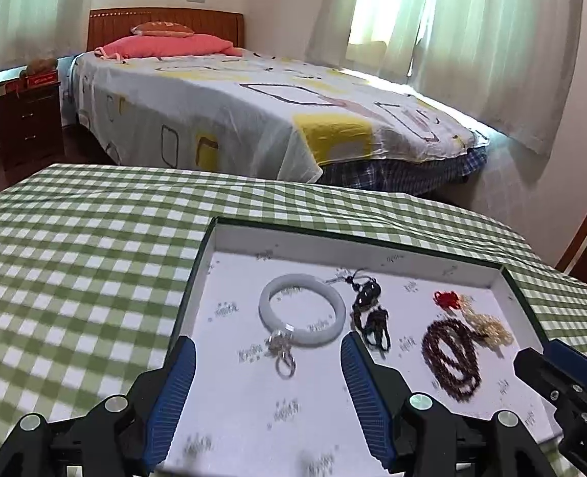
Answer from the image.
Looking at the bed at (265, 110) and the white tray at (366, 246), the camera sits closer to the white tray.
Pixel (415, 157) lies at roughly 83.2 cm from the camera.
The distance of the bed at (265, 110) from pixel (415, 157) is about 50.7 cm.
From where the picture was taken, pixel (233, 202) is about 36.9 cm away.
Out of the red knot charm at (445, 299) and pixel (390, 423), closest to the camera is pixel (390, 423).
